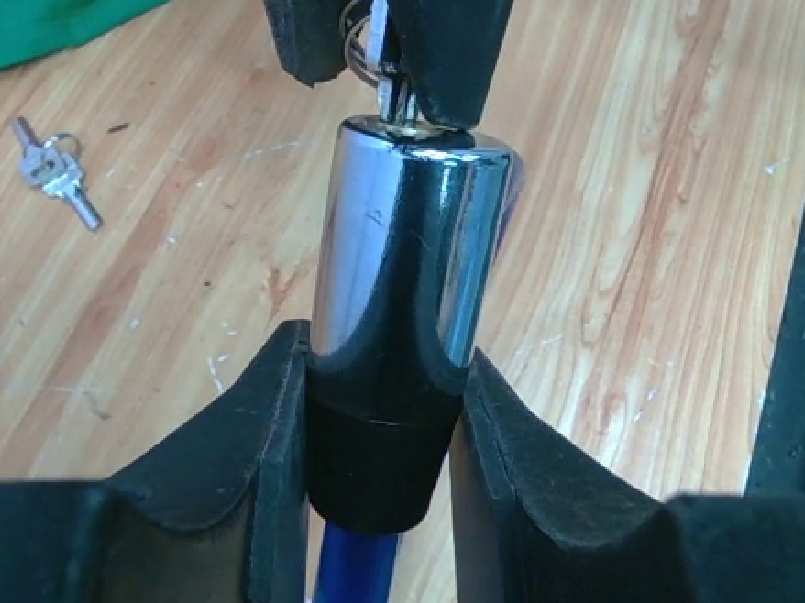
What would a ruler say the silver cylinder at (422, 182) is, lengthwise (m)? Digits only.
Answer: 0.059
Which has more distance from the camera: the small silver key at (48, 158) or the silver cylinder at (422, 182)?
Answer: small silver key
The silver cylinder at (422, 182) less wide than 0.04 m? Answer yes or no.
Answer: Yes.
